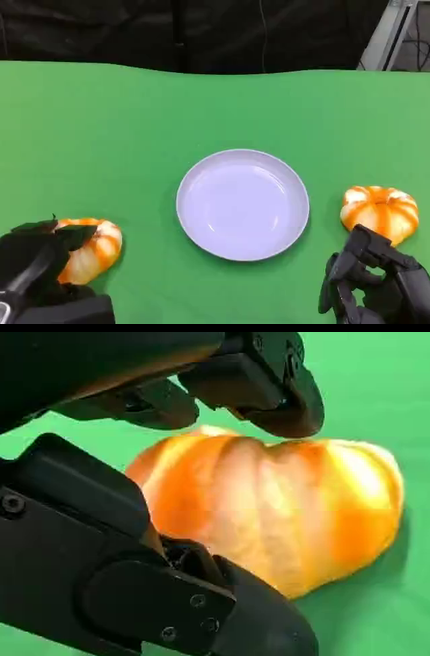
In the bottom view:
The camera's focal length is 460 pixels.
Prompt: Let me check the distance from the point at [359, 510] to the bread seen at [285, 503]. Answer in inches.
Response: 1 inch.

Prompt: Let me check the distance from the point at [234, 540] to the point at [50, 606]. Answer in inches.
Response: 3 inches.

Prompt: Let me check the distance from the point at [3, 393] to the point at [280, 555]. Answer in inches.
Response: 4 inches.

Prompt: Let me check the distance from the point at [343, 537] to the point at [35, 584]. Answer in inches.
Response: 4 inches.

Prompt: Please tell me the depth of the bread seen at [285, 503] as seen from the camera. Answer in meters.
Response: 0.14 meters.

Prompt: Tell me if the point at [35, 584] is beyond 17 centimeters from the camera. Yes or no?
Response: No.

